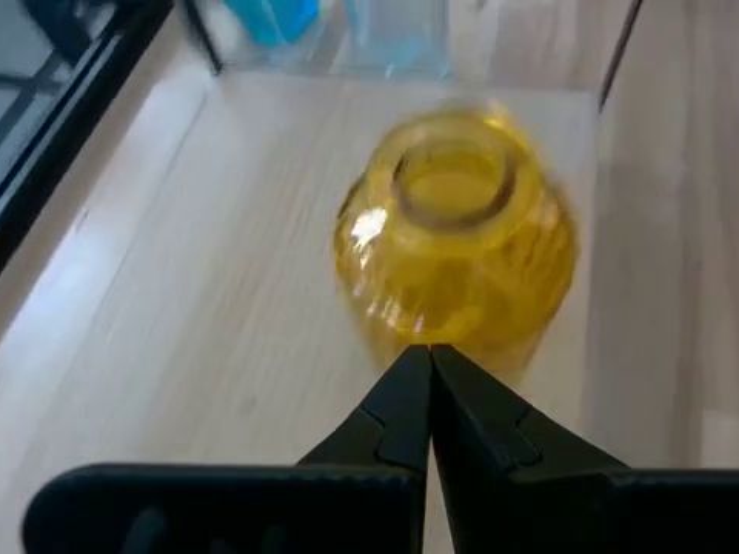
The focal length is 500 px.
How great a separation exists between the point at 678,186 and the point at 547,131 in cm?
9.0

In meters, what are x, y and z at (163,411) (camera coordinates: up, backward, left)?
(-0.051, -0.191, 0.078)

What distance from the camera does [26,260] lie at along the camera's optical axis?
0.289 metres

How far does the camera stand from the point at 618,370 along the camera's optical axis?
0.216m

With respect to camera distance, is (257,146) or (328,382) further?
(257,146)

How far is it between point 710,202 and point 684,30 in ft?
0.435

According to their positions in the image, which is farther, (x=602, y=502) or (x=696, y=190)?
(x=696, y=190)

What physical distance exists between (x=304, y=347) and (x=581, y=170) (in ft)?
0.454

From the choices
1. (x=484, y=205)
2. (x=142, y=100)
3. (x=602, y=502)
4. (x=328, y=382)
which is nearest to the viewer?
(x=602, y=502)

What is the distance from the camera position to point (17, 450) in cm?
23.6

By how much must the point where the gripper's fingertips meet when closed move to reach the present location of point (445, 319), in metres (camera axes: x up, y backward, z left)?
(0.010, -0.009, -0.004)

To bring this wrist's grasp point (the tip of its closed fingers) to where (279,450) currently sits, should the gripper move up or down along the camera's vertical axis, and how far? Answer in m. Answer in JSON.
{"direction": "down", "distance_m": 0.042}

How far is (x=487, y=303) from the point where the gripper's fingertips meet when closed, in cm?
2.1

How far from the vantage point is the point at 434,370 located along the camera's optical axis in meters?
0.090

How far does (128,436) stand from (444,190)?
15.1cm

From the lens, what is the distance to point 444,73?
0.310 meters

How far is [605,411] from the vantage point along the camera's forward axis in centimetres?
20.9

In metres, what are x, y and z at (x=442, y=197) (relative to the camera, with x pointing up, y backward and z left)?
(0.019, -0.121, -0.018)

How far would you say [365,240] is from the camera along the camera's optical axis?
0.407 feet

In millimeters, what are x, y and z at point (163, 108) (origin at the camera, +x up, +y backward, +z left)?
(111, -332, 135)

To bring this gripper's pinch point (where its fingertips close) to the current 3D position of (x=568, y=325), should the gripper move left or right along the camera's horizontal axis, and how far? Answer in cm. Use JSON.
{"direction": "right", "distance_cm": 6.0}

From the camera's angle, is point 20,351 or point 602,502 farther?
point 20,351

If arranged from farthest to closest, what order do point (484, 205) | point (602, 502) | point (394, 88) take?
point (394, 88) → point (484, 205) → point (602, 502)

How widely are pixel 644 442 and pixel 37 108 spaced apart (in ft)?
6.785

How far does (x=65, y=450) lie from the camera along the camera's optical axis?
0.622 feet

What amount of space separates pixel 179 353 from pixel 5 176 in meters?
0.194

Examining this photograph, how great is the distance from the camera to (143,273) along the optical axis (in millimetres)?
222
